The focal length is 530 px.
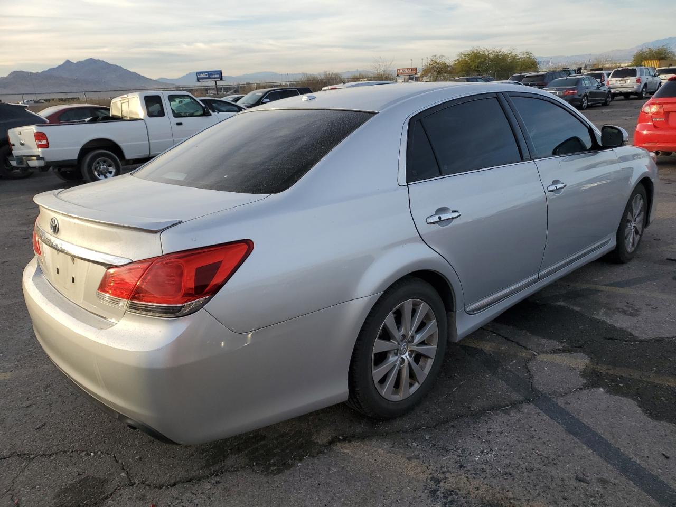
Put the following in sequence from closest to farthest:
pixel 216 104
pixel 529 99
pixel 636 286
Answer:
1. pixel 529 99
2. pixel 636 286
3. pixel 216 104

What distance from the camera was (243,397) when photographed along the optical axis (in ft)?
7.10

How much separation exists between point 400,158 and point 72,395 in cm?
236

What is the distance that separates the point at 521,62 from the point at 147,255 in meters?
65.9

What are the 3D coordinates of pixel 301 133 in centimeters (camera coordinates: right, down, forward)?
(-20, -65, 290)

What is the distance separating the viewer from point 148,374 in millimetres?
1983

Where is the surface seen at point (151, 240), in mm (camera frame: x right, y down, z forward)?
(-708, -51, 2031)

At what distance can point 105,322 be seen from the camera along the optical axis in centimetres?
217

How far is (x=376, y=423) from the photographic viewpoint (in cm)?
279

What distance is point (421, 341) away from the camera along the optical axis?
111 inches

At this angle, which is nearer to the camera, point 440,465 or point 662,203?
point 440,465

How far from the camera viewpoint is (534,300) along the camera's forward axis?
431cm

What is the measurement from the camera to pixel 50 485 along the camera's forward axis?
2.43 metres

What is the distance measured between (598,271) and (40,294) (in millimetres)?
4421

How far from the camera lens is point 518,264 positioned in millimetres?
3406

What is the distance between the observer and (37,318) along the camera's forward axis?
8.50 ft

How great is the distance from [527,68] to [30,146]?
61083mm

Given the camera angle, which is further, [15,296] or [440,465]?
[15,296]

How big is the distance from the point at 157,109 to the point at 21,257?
606cm

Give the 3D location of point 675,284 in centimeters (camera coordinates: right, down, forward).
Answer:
(282, 26, 446)

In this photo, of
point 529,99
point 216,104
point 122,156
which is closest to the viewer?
point 529,99

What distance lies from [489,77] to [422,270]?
1464 inches

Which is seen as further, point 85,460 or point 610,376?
point 610,376
